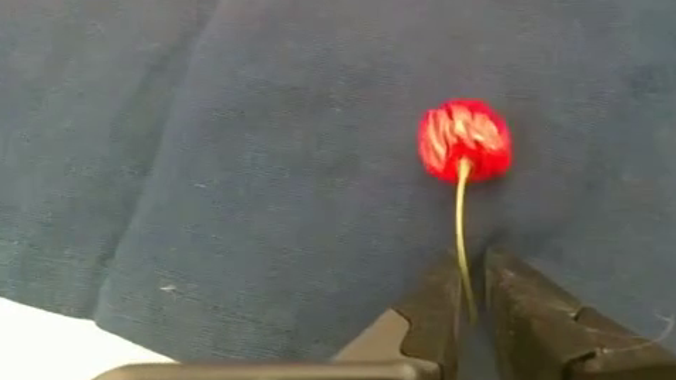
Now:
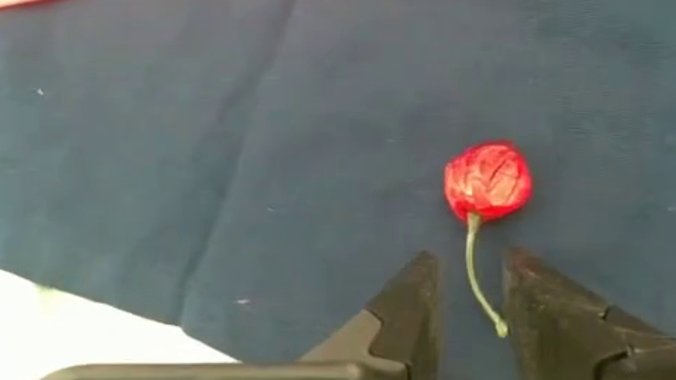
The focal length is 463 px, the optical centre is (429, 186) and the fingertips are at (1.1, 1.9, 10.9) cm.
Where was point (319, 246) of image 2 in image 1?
[257, 224]
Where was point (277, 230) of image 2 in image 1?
[208, 208]
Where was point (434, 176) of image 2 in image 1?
[382, 146]
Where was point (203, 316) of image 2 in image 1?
[121, 307]
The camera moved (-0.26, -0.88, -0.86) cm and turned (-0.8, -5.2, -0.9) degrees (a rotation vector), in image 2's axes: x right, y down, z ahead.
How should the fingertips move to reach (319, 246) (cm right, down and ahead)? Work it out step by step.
Same point in image 1: (257, 224)
Lens distortion: small
Without the rotation = (257, 224) rotated by (0.8, 5.2, 0.9) degrees = (303, 214)
Shift in y = 214 − 246 = -32 px
Pixels from centre = 214 − 186 = 28 px
Depth = (focal length × move down − pixels from centre × move ahead) / shift = (463 × (-0.88) − 28 × (-0.86)) / (-32) = (-407.44 − (-24.08)) / (-32) = -383.36 / (-32) = 12.0 cm
Right of the camera = (x − centre x) × depth / focal length = (319 − 429) × 12.0 / 463 = -2.9 cm
Down from the camera = (y − centre y) × depth / focal length = (246 − 186) × 12.0 / 463 = 1.6 cm
From the fingertips = (right, down, depth) − fingertips = (-2.9, 1.6, 12.0) − (1.1, 1.9, 10.9) = (-4.0, -0.3, 1.1) cm
Between the fingers? maybe
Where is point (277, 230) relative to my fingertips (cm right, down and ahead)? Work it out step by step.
Same point in image 1: (208, 208)
Lens distortion: small
Without the rotation = (208, 208) rotated by (0.8, 5.2, 0.9) degrees = (257, 198)
Shift in y = 198 − 230 = -32 px
Pixels from centre = 198 − 186 = 12 px
Depth = (focal length × move down − pixels from centre × move ahead) / shift = (463 × (-0.88) − 12 × (-0.86)) / (-32) = (-407.44 − (-10.32)) / (-32) = -397.12 / (-32) = 12.4 cm
Right of the camera = (x − centre x) × depth / focal length = (277 − 429) × 12.4 / 463 = -4.1 cm
Down from the camera = (y − centre y) × depth / focal length = (230 − 186) × 12.4 / 463 = 1.2 cm
From the fingertips = (right, down, depth) − fingertips = (-4.1, 1.2, 12.4) − (1.1, 1.9, 10.9) = (-5.2, -0.7, 1.5) cm
Between the fingers? no
